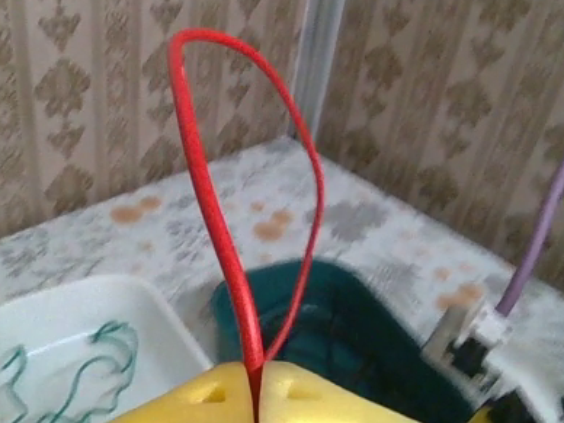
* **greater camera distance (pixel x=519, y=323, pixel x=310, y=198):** Pixel x=310, y=198.
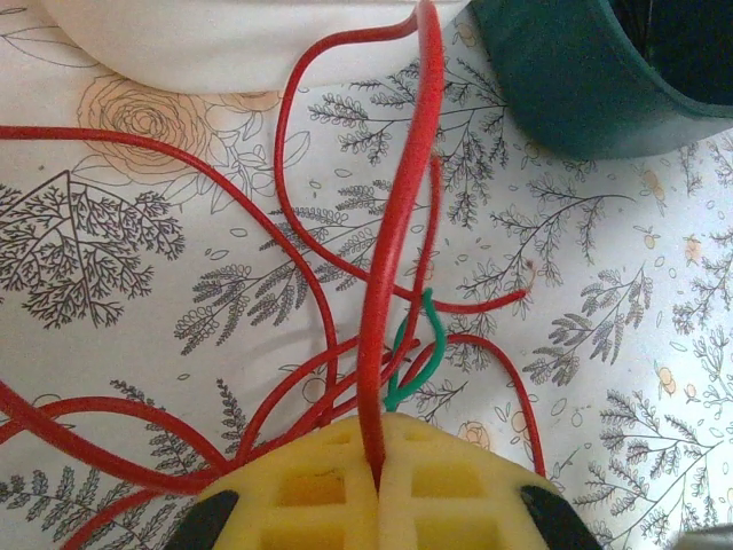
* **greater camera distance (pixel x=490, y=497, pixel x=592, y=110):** Pixel x=592, y=110.
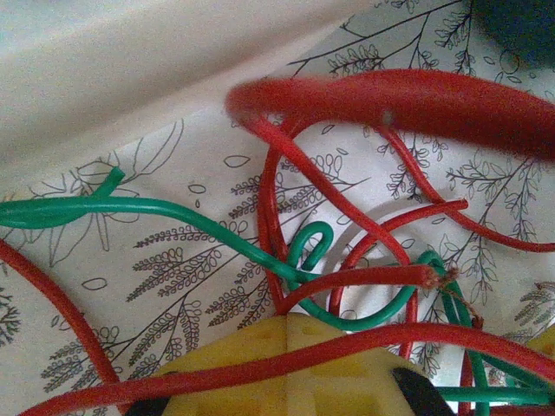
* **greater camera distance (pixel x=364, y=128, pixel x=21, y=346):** Pixel x=364, y=128.
